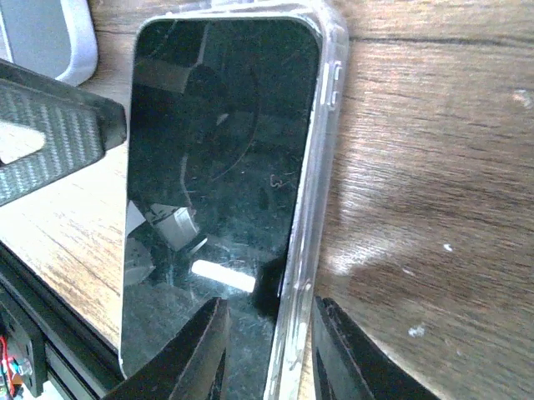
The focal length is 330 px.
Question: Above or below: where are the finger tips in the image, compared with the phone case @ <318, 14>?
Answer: below

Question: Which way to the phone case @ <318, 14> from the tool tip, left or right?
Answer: right

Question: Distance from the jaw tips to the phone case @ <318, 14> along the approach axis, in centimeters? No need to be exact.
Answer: 2 centimeters

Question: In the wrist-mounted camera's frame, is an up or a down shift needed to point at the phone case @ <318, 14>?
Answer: up

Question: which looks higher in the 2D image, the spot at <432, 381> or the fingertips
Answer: the fingertips

